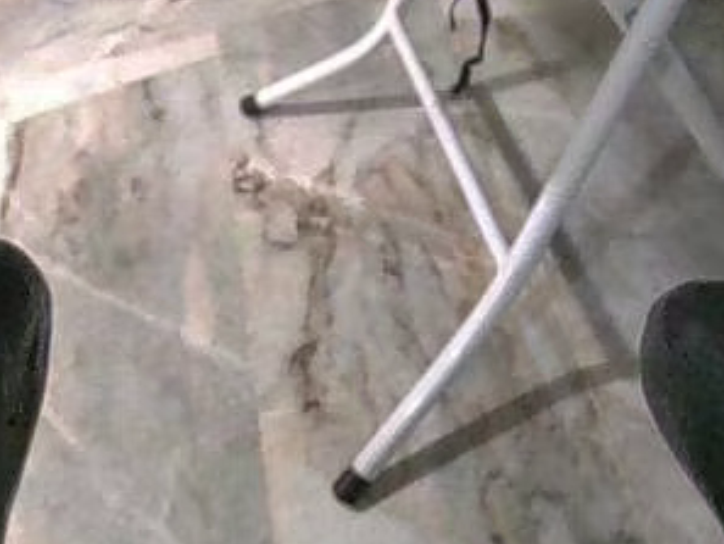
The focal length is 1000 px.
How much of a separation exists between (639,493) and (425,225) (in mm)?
369

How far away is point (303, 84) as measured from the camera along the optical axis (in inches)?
47.38

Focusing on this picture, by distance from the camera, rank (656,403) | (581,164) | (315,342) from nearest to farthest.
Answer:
(656,403), (581,164), (315,342)

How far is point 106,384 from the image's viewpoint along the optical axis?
3.411ft

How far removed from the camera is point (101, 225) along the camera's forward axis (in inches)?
46.90

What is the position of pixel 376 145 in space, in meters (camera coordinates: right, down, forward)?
(0.017, -0.149, 1.184)

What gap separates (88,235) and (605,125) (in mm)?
690

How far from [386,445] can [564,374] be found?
0.187 meters

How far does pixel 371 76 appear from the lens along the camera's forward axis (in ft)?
4.141

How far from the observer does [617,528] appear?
2.785 ft

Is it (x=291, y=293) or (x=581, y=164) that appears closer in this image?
(x=581, y=164)

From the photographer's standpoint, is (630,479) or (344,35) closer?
(630,479)

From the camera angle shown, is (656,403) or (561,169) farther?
(561,169)

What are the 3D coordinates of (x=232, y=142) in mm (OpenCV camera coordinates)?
(-161, -160, 1236)

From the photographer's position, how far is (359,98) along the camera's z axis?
4.068ft

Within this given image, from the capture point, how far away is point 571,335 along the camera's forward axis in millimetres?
966

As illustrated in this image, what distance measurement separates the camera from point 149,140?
127.2 centimetres

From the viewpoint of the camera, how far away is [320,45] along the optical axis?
4.347 feet

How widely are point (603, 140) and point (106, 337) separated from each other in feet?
1.957

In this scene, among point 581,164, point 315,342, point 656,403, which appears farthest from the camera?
point 315,342

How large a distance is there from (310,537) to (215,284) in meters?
0.325

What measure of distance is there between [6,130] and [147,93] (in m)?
0.205

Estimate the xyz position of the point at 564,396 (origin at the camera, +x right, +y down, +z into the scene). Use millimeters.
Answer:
(185, 115, 928)
